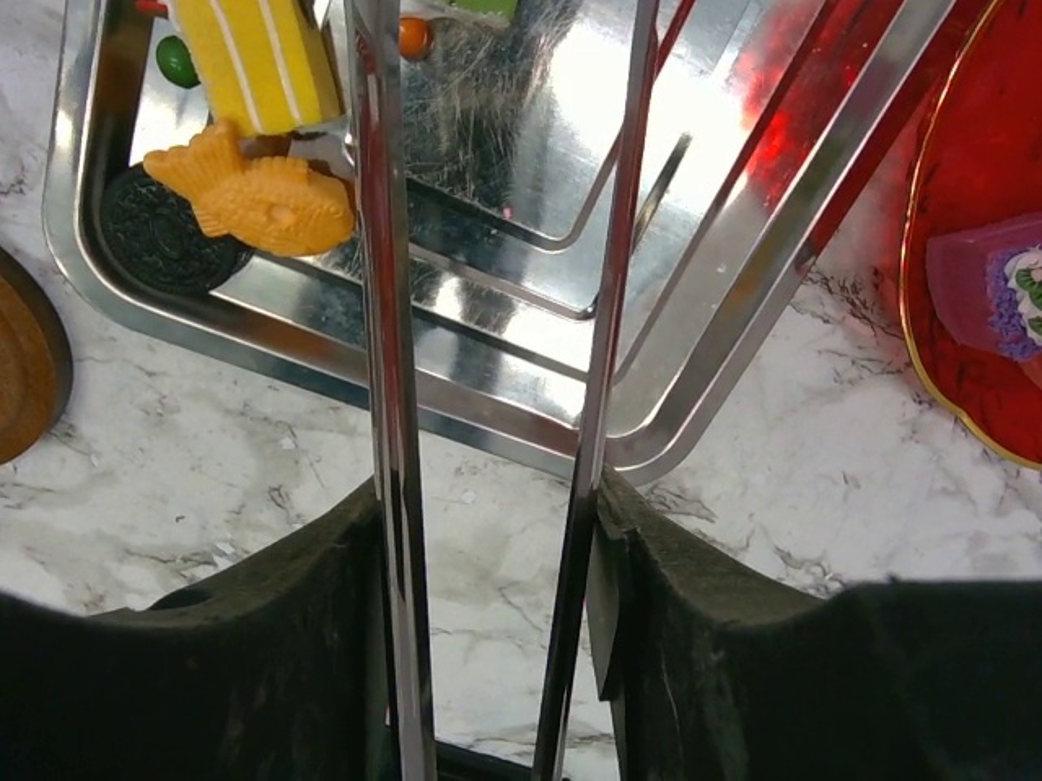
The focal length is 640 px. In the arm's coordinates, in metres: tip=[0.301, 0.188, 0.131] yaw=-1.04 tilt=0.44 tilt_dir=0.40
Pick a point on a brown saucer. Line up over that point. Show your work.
Brown saucer: at (35, 342)
Where the gripper would land: (483, 315)
Error right in the picture ≈ -0.166 m
Error up in the picture ≈ -0.002 m
Picture right, in the arm's axes = (cos(yaw), sin(yaw)) = (cos(-1.04), sin(-1.04)) = (0.506, -0.862)
Picture up, in the arm's axes = (-sin(yaw), cos(yaw)) = (0.862, 0.506)
Move = error right × picture right + error up × picture up = -0.166 × (0.506, -0.862) + (-0.002) × (0.862, 0.506) = (-0.086, 0.142) m
Goal = tip + move = (0.301, 0.188) + (-0.086, 0.142) = (0.215, 0.330) m
Distance to move = √((-0.086)² + 0.142²) = 0.166 m
Lined up before the move (within 0.02 m)? 0.166 ≥ 0.02, so no
